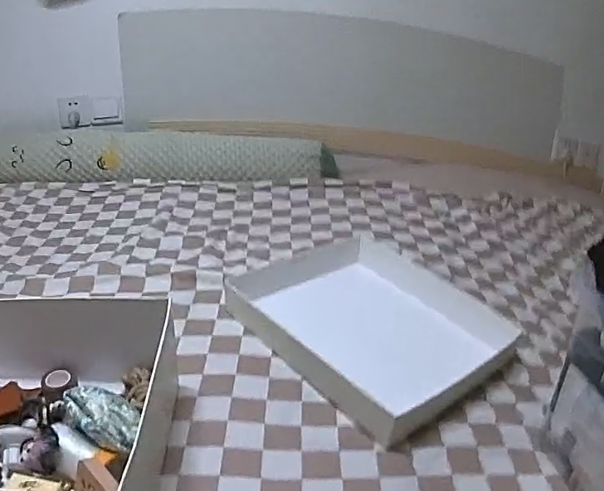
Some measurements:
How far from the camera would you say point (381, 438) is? 49.9 cm
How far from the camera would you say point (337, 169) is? 130.3 cm
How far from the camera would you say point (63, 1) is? 110.1 cm
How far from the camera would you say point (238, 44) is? 120.8 cm
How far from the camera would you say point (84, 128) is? 123.8 cm
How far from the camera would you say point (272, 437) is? 50.1 cm
